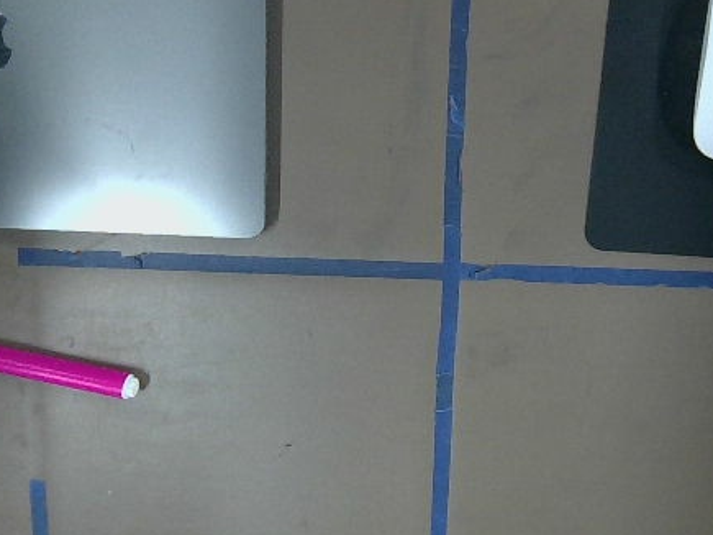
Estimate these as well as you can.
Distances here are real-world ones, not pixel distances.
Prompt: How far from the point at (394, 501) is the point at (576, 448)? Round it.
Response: 5 in

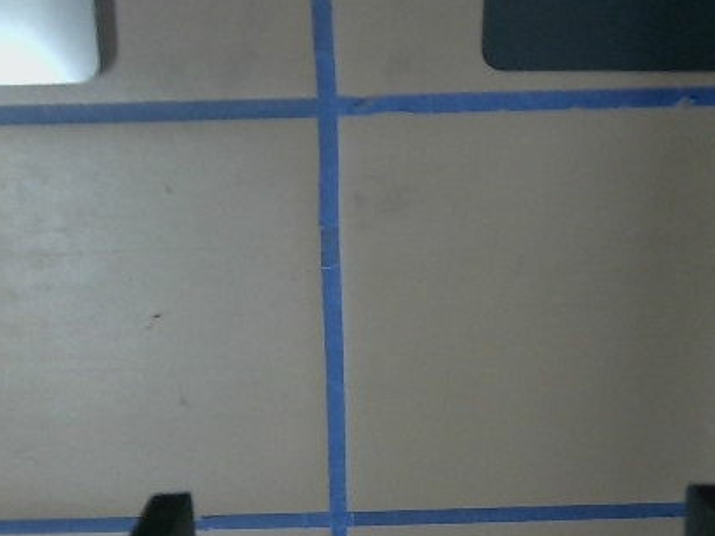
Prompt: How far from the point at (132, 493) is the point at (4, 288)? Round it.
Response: 5 in

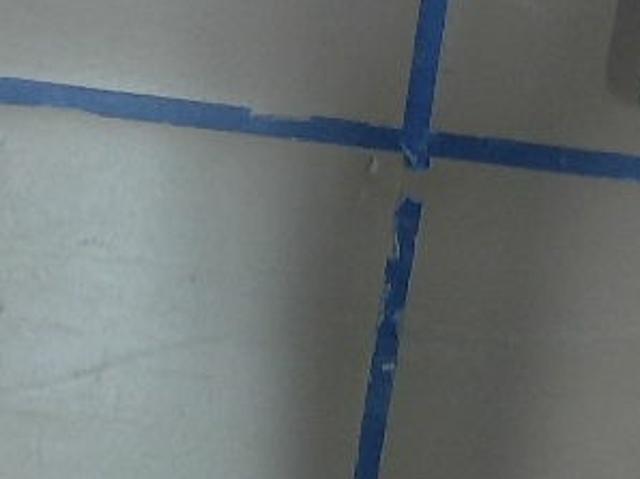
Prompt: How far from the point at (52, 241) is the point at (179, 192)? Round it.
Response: 2 in

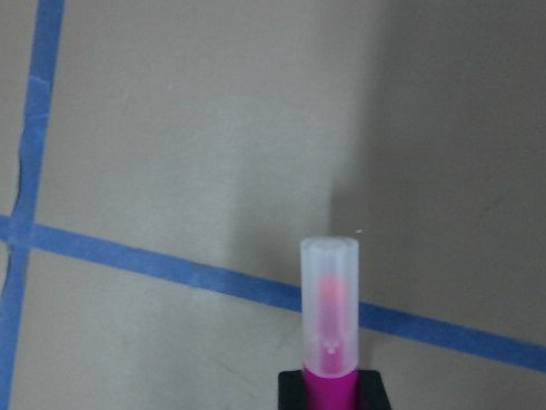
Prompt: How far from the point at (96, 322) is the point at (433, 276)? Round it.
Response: 5 in

